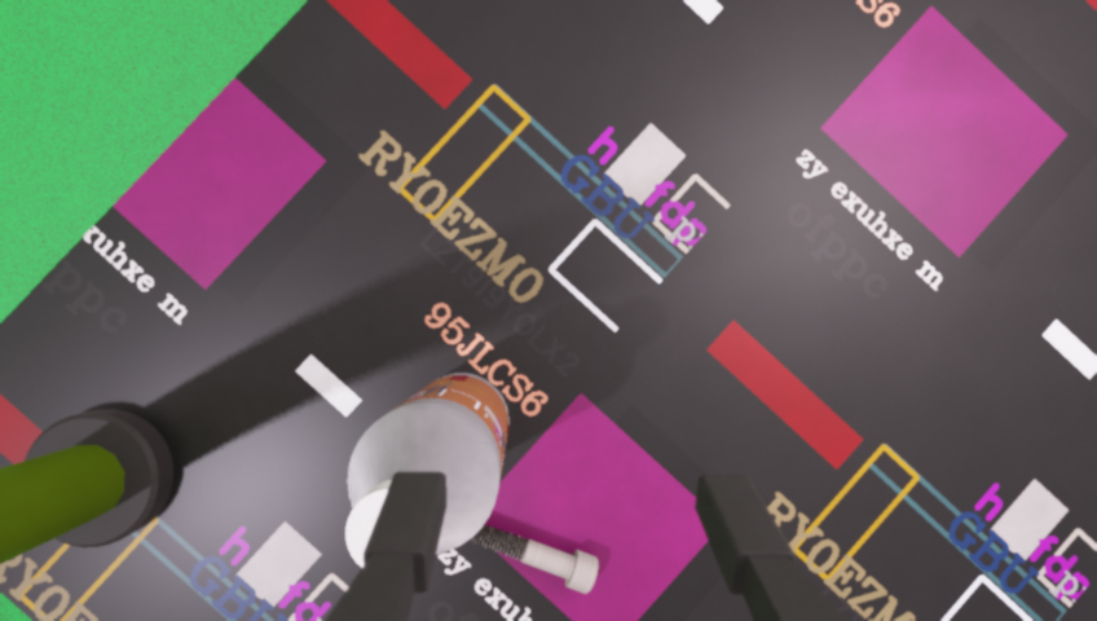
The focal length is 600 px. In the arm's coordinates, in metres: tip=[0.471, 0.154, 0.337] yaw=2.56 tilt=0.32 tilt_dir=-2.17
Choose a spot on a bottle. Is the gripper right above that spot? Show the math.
Bottle: at (434, 443)
Going straight down, the gripper lands at: (540, 370)
Offset right in the image ≈ -0.049 m
Offset up in the image ≈ -0.015 m
Image right, in the arm's axes = (cos(yaw), sin(yaw)) = (cos(2.56), sin(2.56)) = (-0.836, 0.549)
Image up, in the arm's axes = (-sin(yaw), cos(yaw)) = (-0.549, -0.836)
Move = offset right × image right + offset up × image up = -0.049 × (-0.836, 0.549) + (-0.015) × (-0.549, -0.836) = (0.049, -0.014) m
Goal = tip + move = (0.471, 0.154) + (0.049, -0.014) = (0.520, 0.140) m
Length of the move = √(0.049² + (-0.014)²) = 0.051 m
Lined up (within 0.02 m)? 0.051 ≥ 0.02, so no
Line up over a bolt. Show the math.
Bolt: at (542, 556)
Going straight down, the gripper lands at: (540, 370)
Offset right in the image ≈ 0.003 m
Offset up in the image ≈ -0.126 m
Image right, in the arm's axes = (cos(yaw), sin(yaw)) = (cos(2.56), sin(2.56)) = (-0.836, 0.549)
Image up, in the arm's axes = (-sin(yaw), cos(yaw)) = (-0.549, -0.836)
Move = offset right × image right + offset up × image up = 0.003 × (-0.836, 0.549) + (-0.126) × (-0.549, -0.836) = (0.067, 0.107) m
Goal = tip + move = (0.471, 0.154) + (0.067, 0.107) = (0.538, 0.261) m
Length of the move = √(0.067² + 0.107²) = 0.126 m
Lined up to begin with (within 0.02 m)? 0.126 ≥ 0.02, so no
